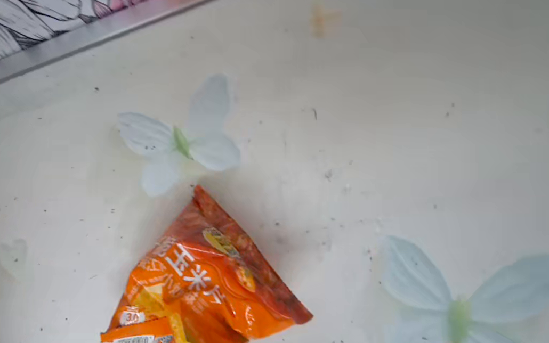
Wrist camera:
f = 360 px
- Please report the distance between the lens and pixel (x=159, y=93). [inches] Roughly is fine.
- About 13 inches.
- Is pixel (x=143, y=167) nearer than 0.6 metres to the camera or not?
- Yes
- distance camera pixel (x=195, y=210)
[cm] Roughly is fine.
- Maybe 27 centimetres.
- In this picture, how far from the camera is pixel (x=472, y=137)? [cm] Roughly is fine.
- Its depth is about 31 centimetres.
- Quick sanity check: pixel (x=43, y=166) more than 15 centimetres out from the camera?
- Yes
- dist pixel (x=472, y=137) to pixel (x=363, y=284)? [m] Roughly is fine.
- Just about 0.13 metres.
